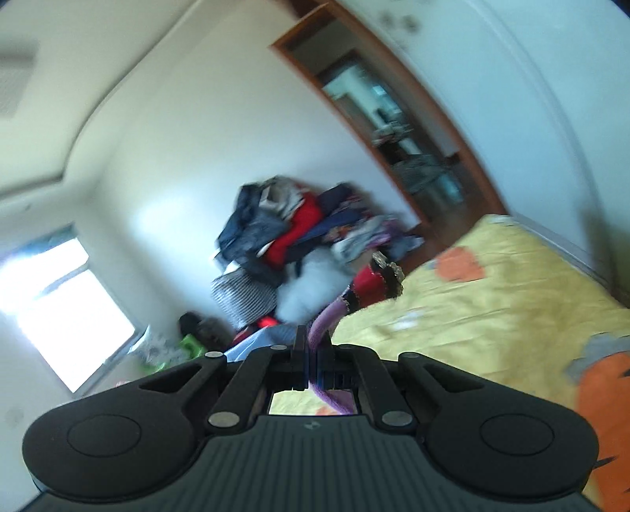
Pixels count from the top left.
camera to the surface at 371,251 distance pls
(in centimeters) Approx. 213.7 cm.
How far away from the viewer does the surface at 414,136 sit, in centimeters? Approx. 354.8 cm.
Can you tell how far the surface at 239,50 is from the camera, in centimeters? Approx. 204.5 cm.
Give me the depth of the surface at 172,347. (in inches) Approx. 102.1 in.
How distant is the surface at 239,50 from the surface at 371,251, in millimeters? Approx. 2098 mm.
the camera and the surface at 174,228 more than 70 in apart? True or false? True.
